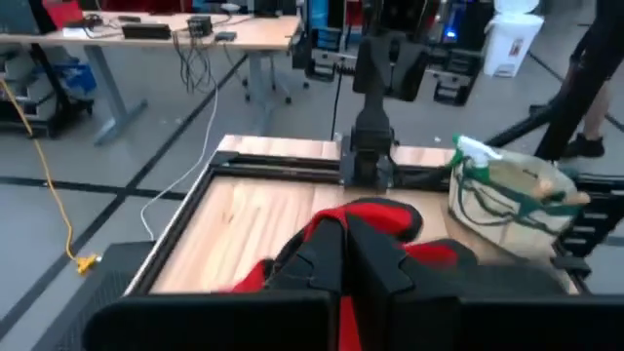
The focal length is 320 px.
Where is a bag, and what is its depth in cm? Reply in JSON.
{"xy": [521, 220], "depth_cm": 51.6}
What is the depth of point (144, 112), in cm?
281.6
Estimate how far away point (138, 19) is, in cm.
206.8
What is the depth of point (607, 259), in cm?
162.0
